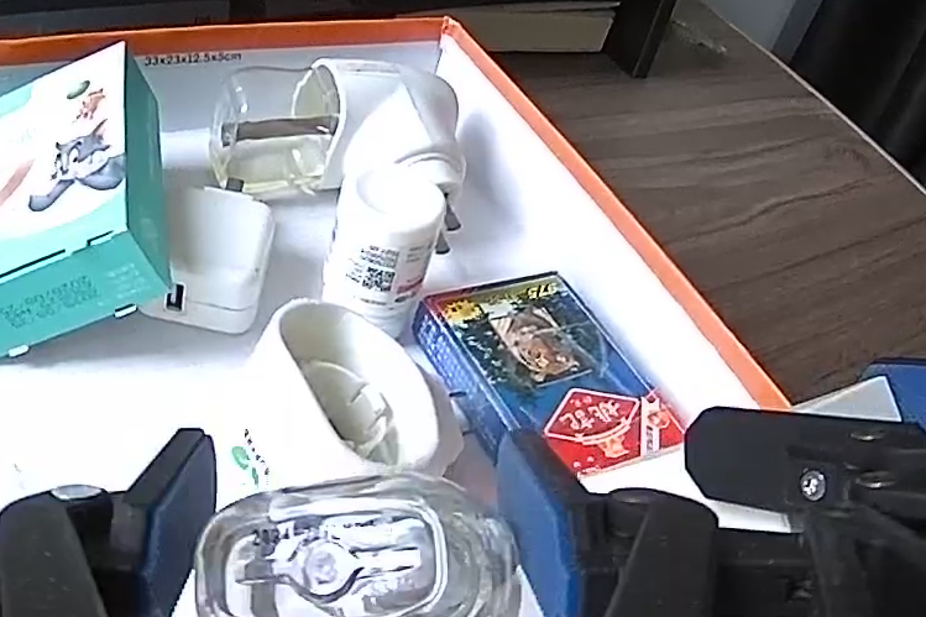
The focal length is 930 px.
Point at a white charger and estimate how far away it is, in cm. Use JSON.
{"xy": [216, 262], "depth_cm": 28.4}
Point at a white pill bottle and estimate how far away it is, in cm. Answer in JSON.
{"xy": [383, 250], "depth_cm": 27.3}
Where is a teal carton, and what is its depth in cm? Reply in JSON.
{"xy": [50, 200], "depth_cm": 26.0}
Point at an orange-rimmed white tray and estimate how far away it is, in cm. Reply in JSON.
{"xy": [616, 220], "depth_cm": 31.3}
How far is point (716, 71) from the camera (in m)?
0.534
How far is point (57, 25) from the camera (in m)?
0.383
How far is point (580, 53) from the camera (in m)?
0.507
